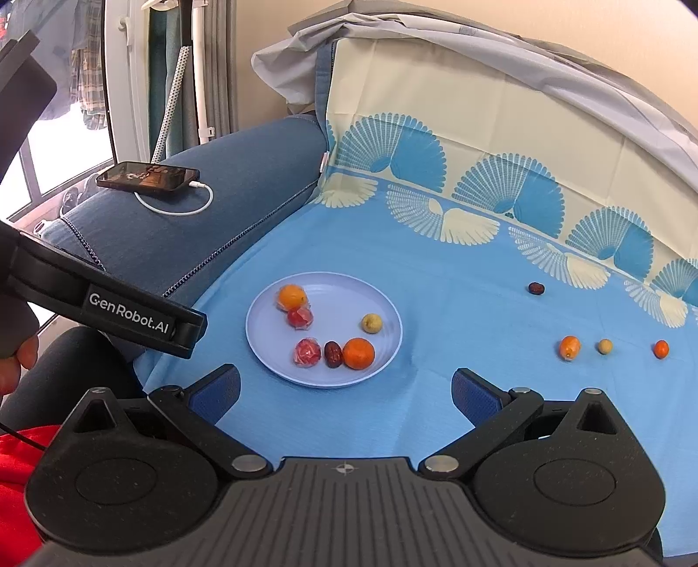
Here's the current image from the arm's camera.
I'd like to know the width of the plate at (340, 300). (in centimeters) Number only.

19.9

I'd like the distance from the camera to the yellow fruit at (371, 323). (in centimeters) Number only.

42.1

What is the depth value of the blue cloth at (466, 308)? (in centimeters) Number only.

48.7

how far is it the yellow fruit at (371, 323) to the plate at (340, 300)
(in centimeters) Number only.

7.1

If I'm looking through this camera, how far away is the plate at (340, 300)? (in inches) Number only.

18.5

